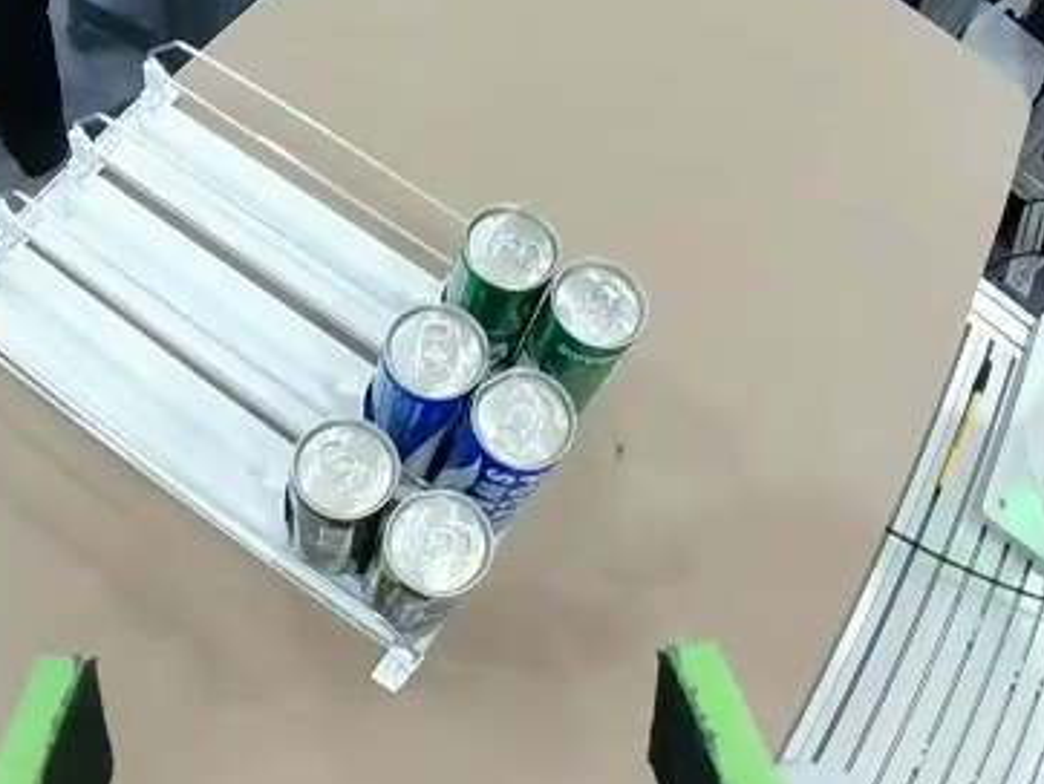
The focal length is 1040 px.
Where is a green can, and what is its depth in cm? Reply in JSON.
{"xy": [592, 315], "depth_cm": 52.1}
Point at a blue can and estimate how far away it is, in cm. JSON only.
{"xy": [431, 364], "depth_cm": 50.0}
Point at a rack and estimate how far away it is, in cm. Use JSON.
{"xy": [183, 292], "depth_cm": 65.4}
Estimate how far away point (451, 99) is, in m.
0.75
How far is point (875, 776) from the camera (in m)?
0.70
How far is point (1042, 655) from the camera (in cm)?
75.2
